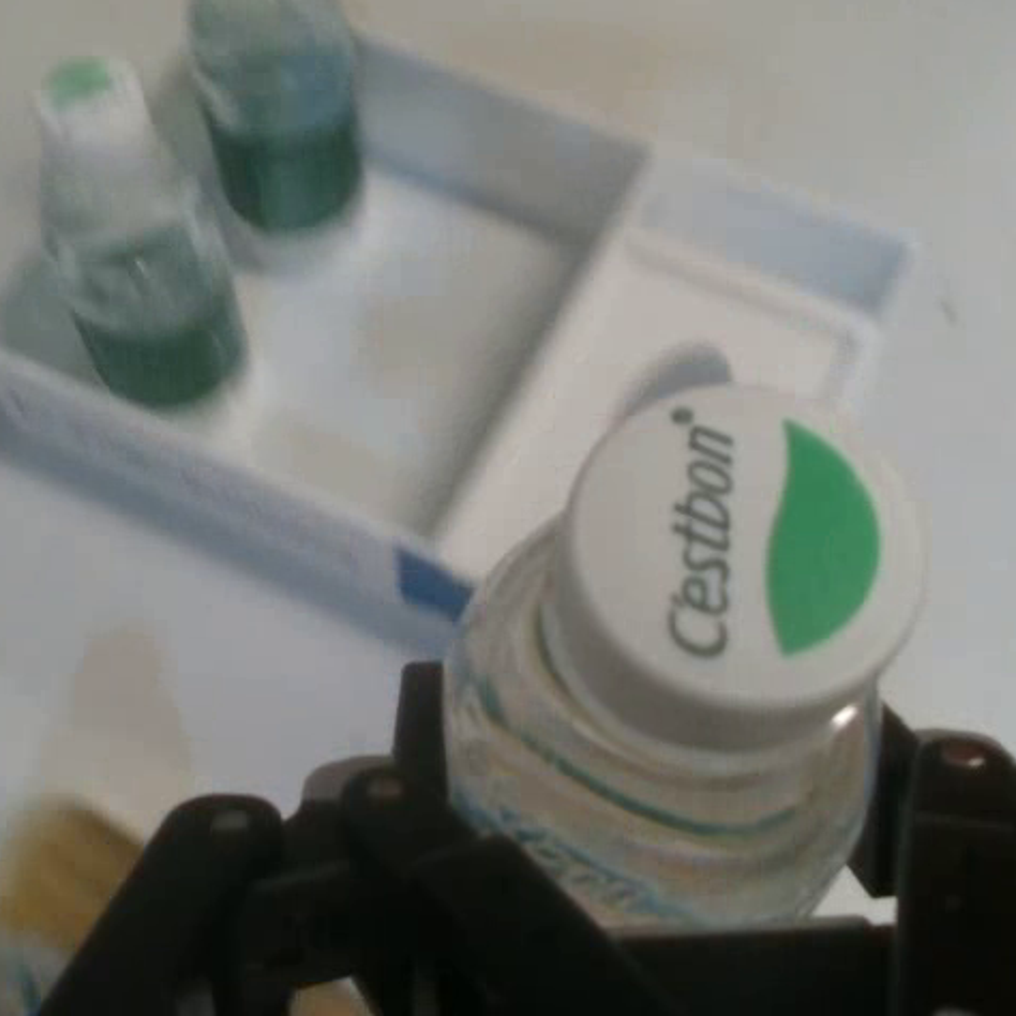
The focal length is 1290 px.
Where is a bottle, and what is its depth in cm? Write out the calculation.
Position in the image: (138, 256)
Edges: (49, 258), (206, 206)
Apparent size = sqrt((206 - 49)^2 + (258 - 206)^2) = 165 px
True size ≈ 5.5 cm
Distance from the camera = focal length * true size / apparent size = 1290 * 5.5 / 165 = 43.0 cm
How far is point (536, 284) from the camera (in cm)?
56.9
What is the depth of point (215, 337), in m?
0.480
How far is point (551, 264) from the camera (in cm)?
57.3
